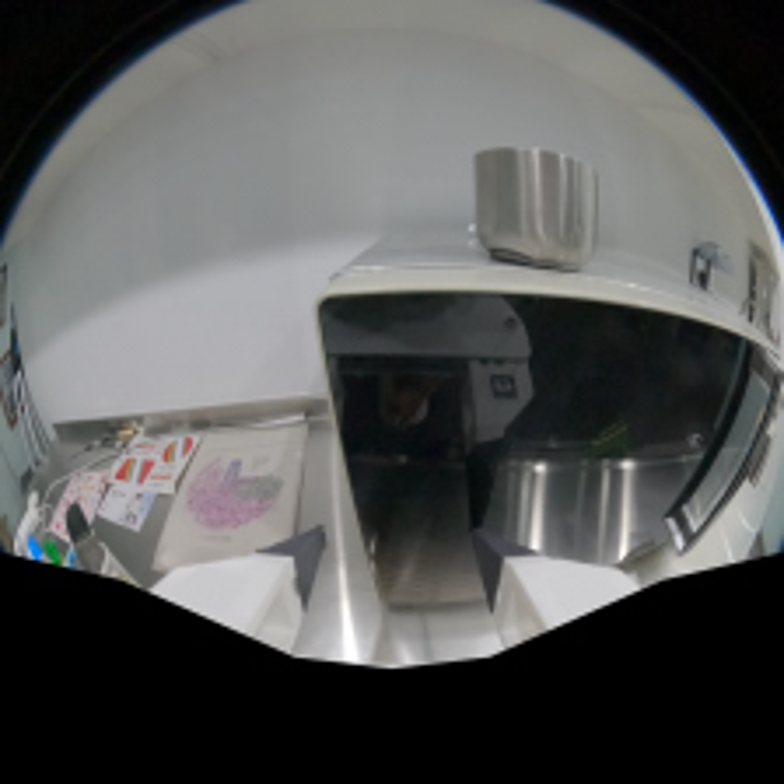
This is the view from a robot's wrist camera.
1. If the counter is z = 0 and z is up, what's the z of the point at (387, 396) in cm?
~25.9 cm.
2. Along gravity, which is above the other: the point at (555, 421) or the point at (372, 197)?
The point at (372, 197).
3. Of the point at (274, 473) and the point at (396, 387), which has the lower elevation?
The point at (274, 473).
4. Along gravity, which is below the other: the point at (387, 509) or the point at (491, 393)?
The point at (387, 509).
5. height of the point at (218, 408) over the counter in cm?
~3.1 cm.
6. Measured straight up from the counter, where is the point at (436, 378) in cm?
~26.6 cm.
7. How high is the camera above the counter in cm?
~31.8 cm.
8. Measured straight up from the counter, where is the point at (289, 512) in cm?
~0.0 cm.
